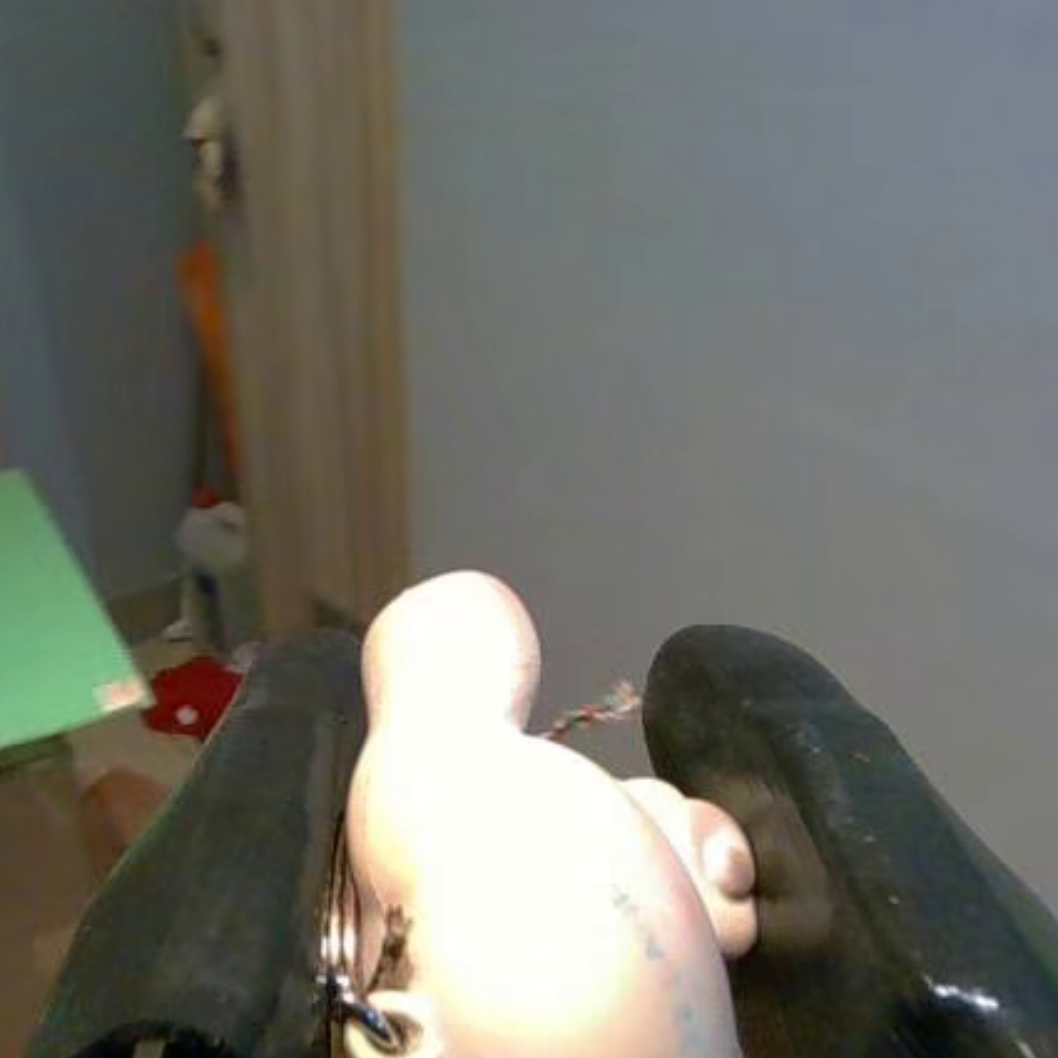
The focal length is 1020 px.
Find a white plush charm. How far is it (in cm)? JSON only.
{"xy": [556, 907], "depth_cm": 6.0}
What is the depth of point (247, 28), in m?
0.992
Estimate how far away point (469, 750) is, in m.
0.070
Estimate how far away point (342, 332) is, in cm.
103.8
